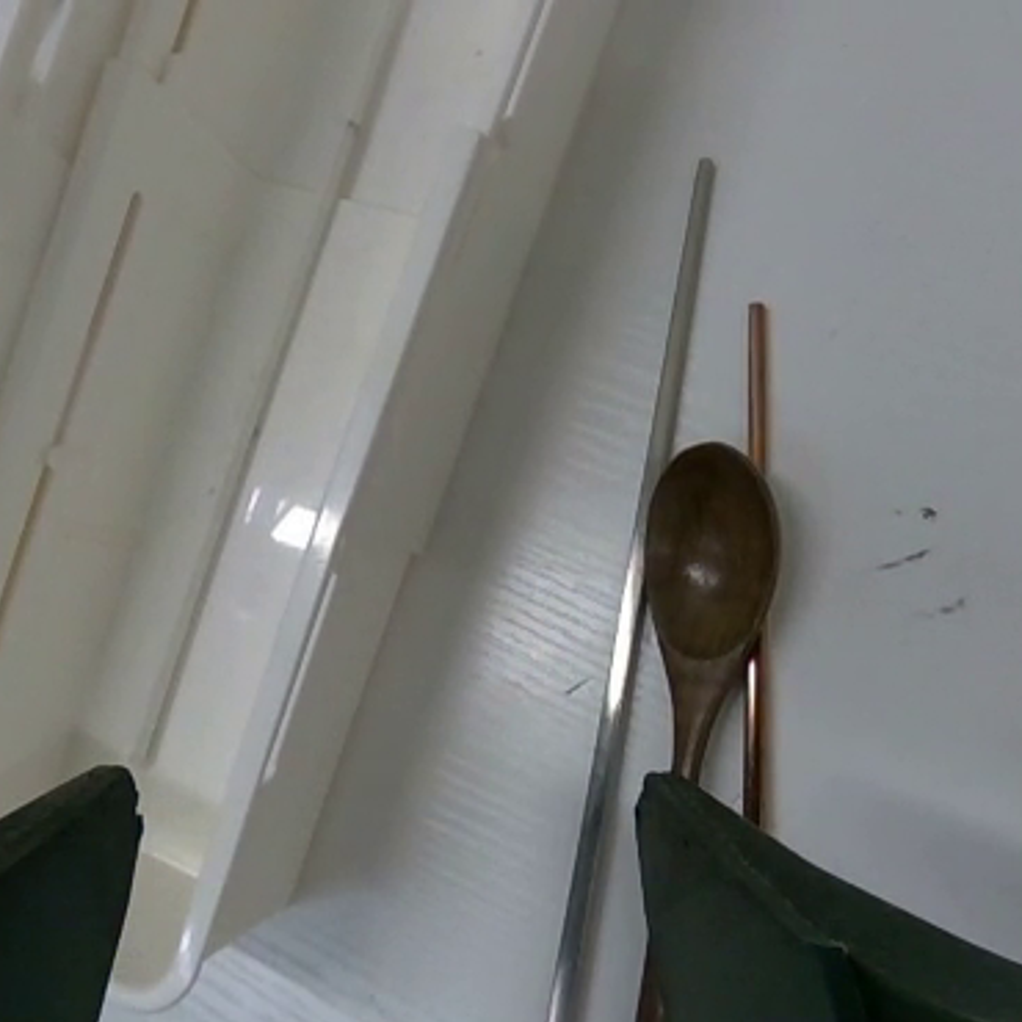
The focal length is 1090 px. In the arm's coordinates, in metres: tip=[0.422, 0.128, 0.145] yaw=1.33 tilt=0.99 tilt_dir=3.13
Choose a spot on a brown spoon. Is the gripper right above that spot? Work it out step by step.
Brown spoon: at (711, 523)
Going straight down, the gripper lands at: (575, 771)
Offset right in the picture ≈ 0.036 m
Offset up in the picture ≈ 0.056 m
Picture right, in the arm's axes = (cos(yaw), sin(yaw)) = (cos(1.33), sin(1.33)) = (0.238, 0.971)
Picture up, in the arm's axes = (-sin(yaw), cos(yaw)) = (-0.971, 0.238)
Move = offset right × picture right + offset up × picture up = 0.036 × (0.238, 0.971) + 0.056 × (-0.971, 0.238) = (-0.046, 0.048) m
Target = tip + move = (0.422, 0.128) + (-0.046, 0.048) = (0.376, 0.176) m
Distance to move = √((-0.046)² + 0.048²) = 0.066 m
Lined up (within 0.02 m)? 0.066 ≥ 0.02, so no
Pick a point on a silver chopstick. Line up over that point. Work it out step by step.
Silver chopstick: at (611, 725)
Going straight down, the gripper lands at: (575, 771)
Offset right in the picture ≈ 0.010 m
Offset up in the picture ≈ 0.012 m
Picture right, in the arm's axes = (cos(yaw), sin(yaw)) = (cos(1.33), sin(1.33)) = (0.238, 0.971)
Picture up, in the arm's axes = (-sin(yaw), cos(yaw)) = (-0.971, 0.238)
Move = offset right × picture right + offset up × picture up = 0.010 × (0.238, 0.971) + 0.012 × (-0.971, 0.238) = (-0.009, 0.013) m
Target = tip + move = (0.422, 0.128) + (-0.009, 0.013) = (0.413, 0.141) m
Distance to move = √((-0.009)² + 0.013²) = 0.016 m
Lined up before the move (within 0.02 m)? 0.016 < 0.02, so yes
